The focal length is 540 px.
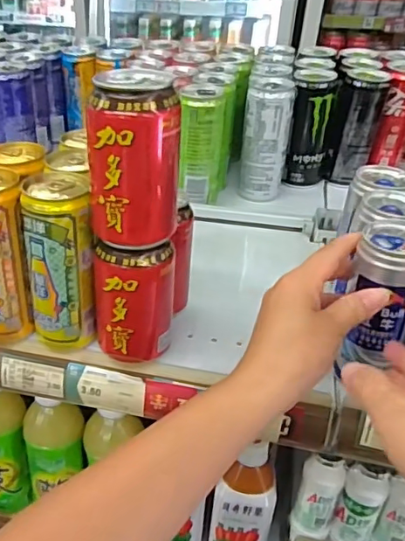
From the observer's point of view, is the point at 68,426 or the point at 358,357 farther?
the point at 68,426

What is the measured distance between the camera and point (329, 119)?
0.750 metres

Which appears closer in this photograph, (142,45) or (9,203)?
(9,203)

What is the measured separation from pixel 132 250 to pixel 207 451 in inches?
6.27

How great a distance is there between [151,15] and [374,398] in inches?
69.07

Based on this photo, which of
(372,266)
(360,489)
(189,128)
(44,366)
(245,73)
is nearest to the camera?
(372,266)

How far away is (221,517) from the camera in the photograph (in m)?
0.541

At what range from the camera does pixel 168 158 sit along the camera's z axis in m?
0.379

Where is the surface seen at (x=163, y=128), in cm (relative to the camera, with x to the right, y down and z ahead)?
(-2.7, -9.4, 36.5)

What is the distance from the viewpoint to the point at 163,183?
386mm

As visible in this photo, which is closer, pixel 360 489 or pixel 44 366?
pixel 44 366

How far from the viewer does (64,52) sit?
79.6 cm

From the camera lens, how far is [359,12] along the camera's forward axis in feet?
5.539

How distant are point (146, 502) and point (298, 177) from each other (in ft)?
1.824

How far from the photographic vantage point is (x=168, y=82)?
0.361 metres

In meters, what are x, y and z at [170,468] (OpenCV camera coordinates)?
(-0.020, 0.118, 0.316)

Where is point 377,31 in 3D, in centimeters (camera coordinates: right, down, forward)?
(50.6, -70.0, 171.6)

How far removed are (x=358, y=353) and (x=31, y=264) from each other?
266mm

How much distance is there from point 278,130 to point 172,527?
503mm

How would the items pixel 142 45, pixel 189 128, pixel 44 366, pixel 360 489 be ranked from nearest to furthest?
pixel 44 366, pixel 360 489, pixel 189 128, pixel 142 45

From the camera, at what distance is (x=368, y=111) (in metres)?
0.735

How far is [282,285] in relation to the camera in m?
0.384

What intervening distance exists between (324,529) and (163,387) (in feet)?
0.759
